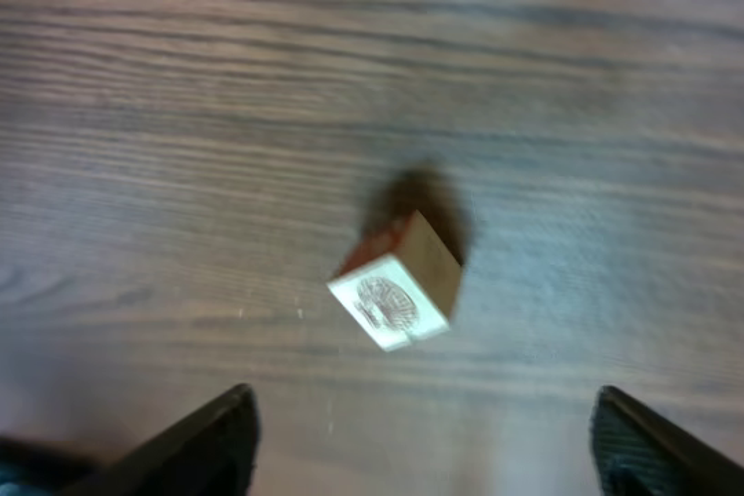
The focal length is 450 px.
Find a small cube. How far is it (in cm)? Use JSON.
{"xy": [394, 283], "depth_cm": 13.5}
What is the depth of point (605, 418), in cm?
8.8
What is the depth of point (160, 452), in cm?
6.4
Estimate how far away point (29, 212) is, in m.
0.206
